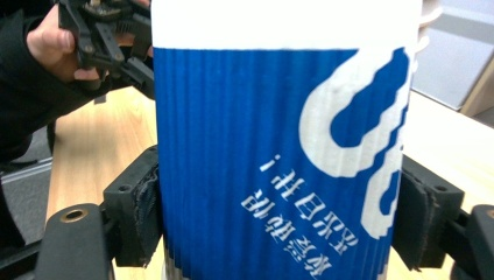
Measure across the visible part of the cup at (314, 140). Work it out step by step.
True size ≈ 5.7 cm
Opposite edges: (159, 140), (401, 140)
Size in the image = 401 - 159 = 242 px
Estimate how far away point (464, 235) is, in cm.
6.2
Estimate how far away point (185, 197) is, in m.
0.061
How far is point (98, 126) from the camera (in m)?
0.412
